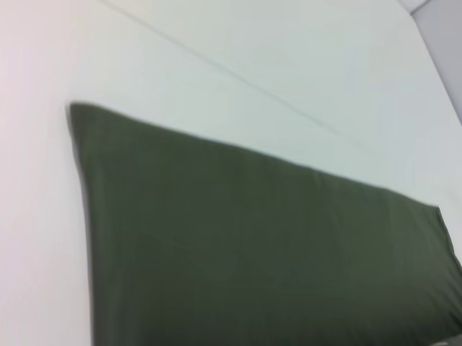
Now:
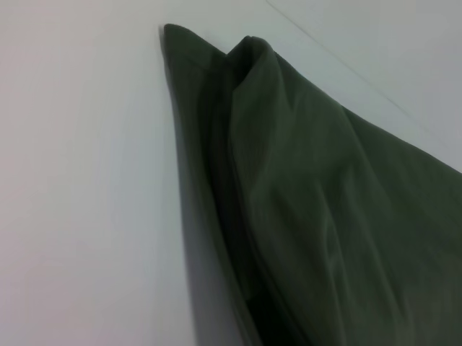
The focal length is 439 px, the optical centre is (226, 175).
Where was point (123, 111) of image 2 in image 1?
[25, 191]
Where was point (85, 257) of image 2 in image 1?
out of view
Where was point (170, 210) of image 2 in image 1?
[81, 283]
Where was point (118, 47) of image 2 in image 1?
[17, 125]
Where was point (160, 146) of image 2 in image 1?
[68, 219]
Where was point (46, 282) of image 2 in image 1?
out of view
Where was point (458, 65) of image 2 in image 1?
[386, 65]
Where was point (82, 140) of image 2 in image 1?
out of view
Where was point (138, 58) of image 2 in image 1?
[40, 132]
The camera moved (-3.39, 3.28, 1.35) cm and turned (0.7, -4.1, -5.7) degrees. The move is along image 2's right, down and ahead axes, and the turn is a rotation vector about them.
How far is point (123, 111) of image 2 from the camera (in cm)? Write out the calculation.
In image 1: (25, 191)
Lens distortion: small
Without the rotation = (25, 191) rotated by (-0.7, 4.1, 5.7) degrees = (61, 178)
Disparity in y = 178 - 111 = 67 px
Pixels from centre = 178 - 175 = 3 px
Depth = (focal length * move down - pixels from centre * move ahead) / disparity = (439 * 3.28 - 3 * 1.35) / 67 = (1439.92 - 4.05) / 67 = 1435.87 / 67 = 21.4 cm
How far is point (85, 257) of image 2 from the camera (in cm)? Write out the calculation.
In image 1: out of view, so can't triangulate
Depth by eye ≈ 17.2 cm
